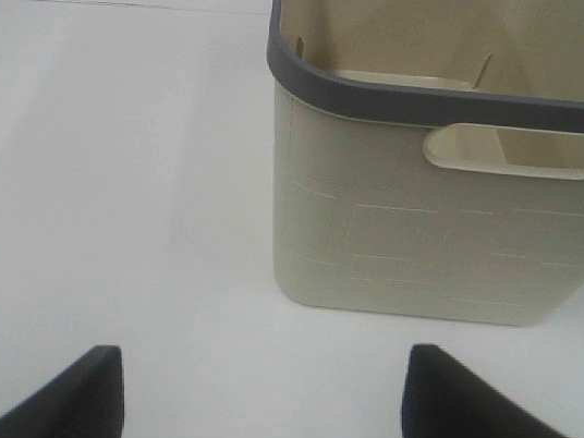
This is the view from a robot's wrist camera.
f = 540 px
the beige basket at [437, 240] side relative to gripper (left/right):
right
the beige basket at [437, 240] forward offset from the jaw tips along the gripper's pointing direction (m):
0.20
